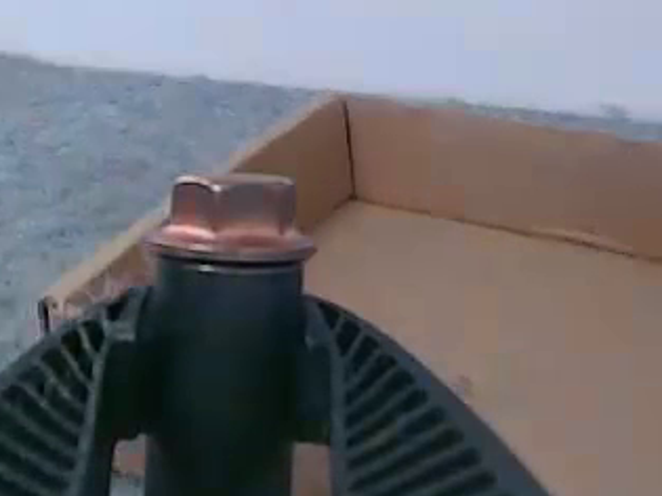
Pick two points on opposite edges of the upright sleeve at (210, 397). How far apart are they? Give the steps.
Actual span ≈ 2.0 cm
Endpoints: (137, 393), (299, 402)
Span in pixels = √((299 - 137)² + (402 - 393)²) = 162 px
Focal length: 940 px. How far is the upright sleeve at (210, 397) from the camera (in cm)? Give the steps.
Depth = focal length · actual span / span in pixels = 940 · 2.0 / 162 = 11.6 cm
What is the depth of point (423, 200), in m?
0.359
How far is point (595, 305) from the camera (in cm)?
30.1
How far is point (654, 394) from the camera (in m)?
0.263
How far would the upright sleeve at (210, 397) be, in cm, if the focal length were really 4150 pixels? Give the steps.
Depth = focal length · actual span / span in pixels = 4150 · 2.0 / 162 = 51.2 cm
